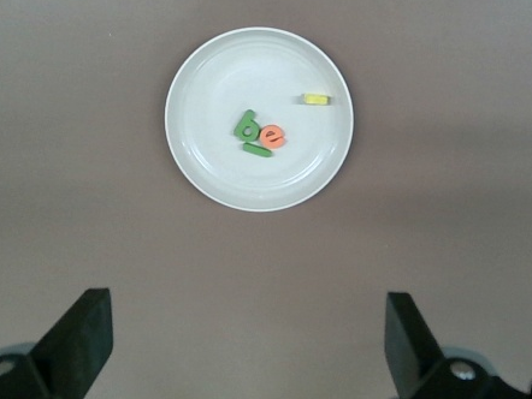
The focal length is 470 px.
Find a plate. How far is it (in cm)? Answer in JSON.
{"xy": [258, 70], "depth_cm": 49.5}
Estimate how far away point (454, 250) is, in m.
0.54
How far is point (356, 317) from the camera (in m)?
0.56
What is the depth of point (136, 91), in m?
0.51
